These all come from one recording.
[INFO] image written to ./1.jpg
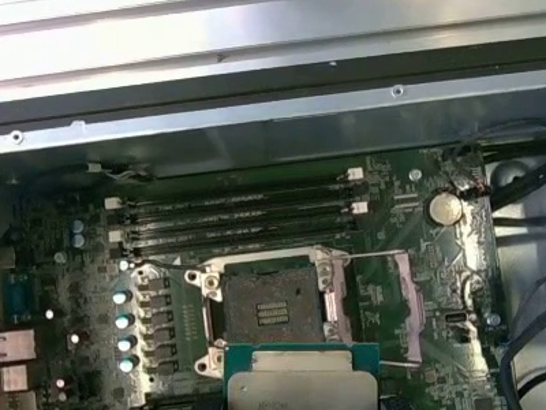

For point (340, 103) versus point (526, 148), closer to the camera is point (340, 103).
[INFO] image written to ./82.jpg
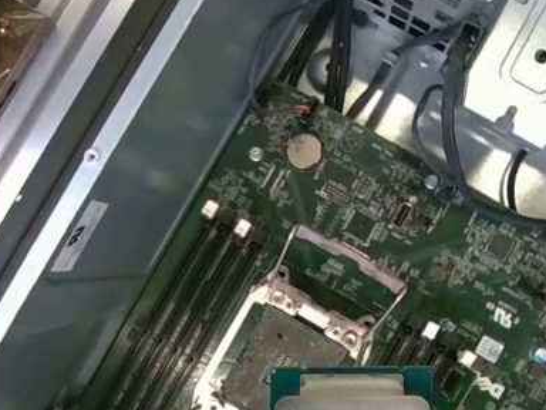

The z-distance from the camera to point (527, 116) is 23.4cm.
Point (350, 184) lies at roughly 32.0cm from the camera.
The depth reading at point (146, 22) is 18.1cm.
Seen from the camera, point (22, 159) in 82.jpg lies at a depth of 36.5cm.
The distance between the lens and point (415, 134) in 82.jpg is 32.8cm.
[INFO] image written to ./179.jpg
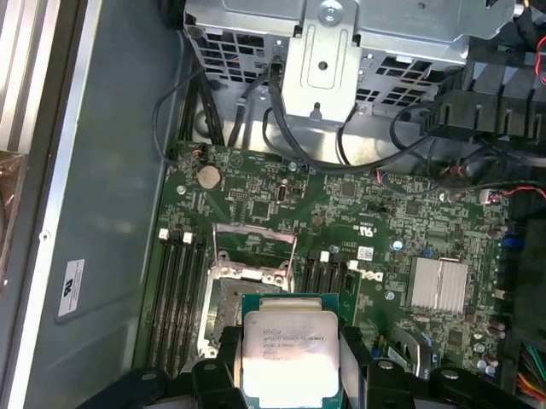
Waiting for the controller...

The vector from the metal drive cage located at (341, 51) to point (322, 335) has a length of 17.7cm.
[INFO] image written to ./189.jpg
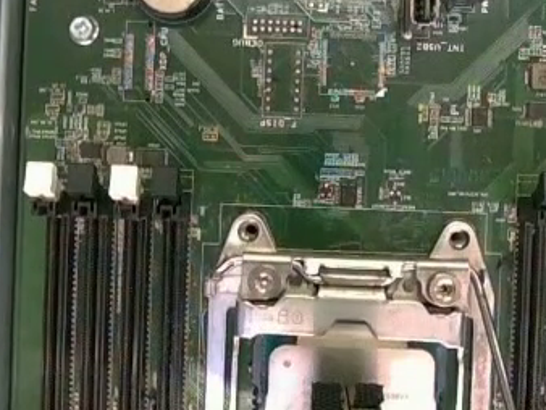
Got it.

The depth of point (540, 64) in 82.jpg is 23.5cm.
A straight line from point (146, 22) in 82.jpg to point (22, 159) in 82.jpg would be 22.0cm long.
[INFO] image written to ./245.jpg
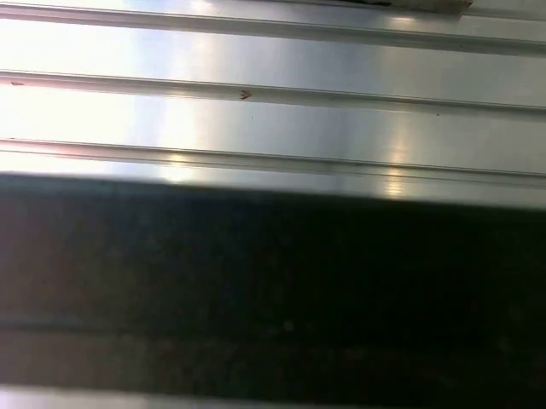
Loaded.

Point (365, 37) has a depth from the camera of 20.0cm.
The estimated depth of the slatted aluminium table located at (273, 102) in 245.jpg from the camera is 19.8cm.
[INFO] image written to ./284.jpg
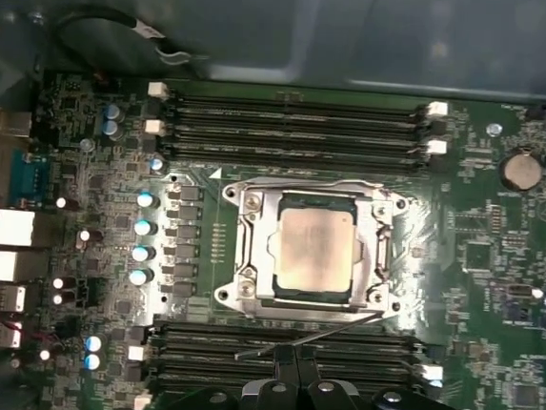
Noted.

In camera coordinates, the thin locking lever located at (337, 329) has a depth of 20.1cm.
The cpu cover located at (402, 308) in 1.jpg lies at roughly 33.4cm from the camera.
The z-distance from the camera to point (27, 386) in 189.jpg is 17.7cm.
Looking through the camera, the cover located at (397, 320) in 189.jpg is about 16.5cm away.
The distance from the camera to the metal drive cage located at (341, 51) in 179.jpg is 22.2cm.
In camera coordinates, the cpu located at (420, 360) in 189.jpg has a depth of 16.4cm.
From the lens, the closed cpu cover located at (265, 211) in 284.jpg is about 20.2cm away.
